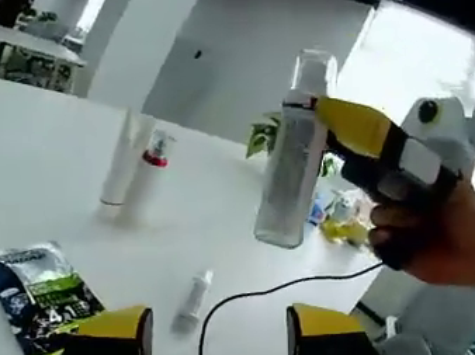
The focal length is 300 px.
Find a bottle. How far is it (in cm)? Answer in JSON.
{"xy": [294, 164], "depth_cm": 16.6}
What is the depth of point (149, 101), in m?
3.893
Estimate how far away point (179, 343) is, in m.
0.312
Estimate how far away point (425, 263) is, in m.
0.196
